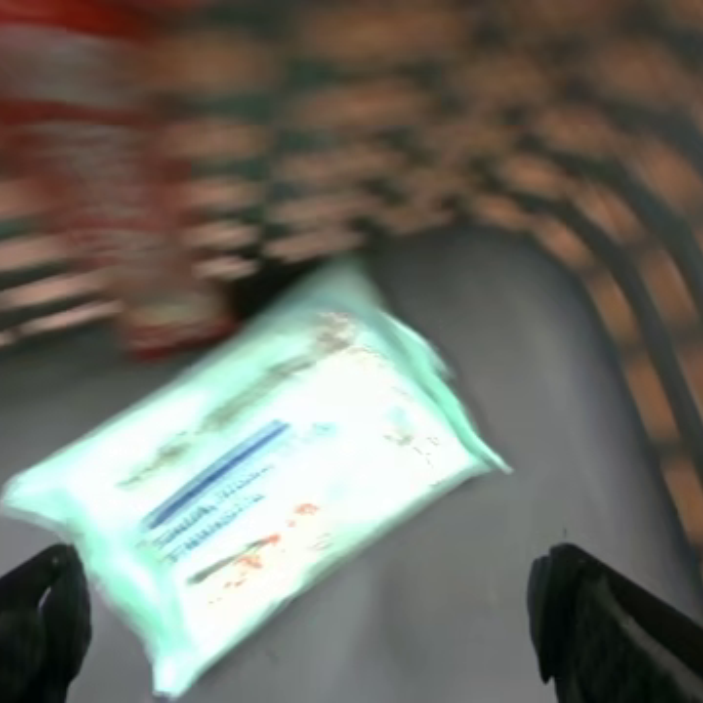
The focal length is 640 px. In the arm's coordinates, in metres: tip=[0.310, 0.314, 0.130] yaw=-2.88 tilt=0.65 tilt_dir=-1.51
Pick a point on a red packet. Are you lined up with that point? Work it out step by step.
Red packet: at (40, 57)
Spot straight below the gripper: (268, 525)
Error right in the picture ≈ -0.041 m
Error up in the picture ≈ 0.071 m
Picture right, in the arm's axes = (cos(yaw), sin(yaw)) = (cos(-2.88), sin(-2.88)) = (-0.966, -0.259)
Picture up, in the arm's axes = (-sin(yaw), cos(yaw)) = (0.259, -0.966)
Move = error right · picture right + error up · picture up = -0.041 · (-0.966, -0.259) + 0.071 · (0.259, -0.966) = (0.058, -0.058) m
New position = tip + move = (0.310, 0.314) + (0.058, -0.058) = (0.368, 0.256) m
Length of the move = √(0.058² + (-0.058)²) = 0.082 m
Lined up (within 0.02 m)? 0.082 ≥ 0.02, so no
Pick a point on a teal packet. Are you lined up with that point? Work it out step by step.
Teal packet: at (241, 481)
Spot straight below the gripper: (268, 525)
Error right in the picture ≈ -0.008 m
Error up in the picture ≈ 0.013 m
Picture right, in the arm's axes = (cos(yaw), sin(yaw)) = (cos(-2.88), sin(-2.88)) = (-0.966, -0.259)
Picture up, in the arm's axes = (-sin(yaw), cos(yaw)) = (0.259, -0.966)
Move = error right · picture right + error up · picture up = -0.008 · (-0.966, -0.259) + 0.013 · (0.259, -0.966) = (0.011, -0.010) m
New position = tip + move = (0.310, 0.314) + (0.011, -0.010) = (0.321, 0.304) m
Length of the move = √(0.011² + (-0.010)²) = 0.015 m
Lined up (within 0.02 m)? 0.015 < 0.02, so yes
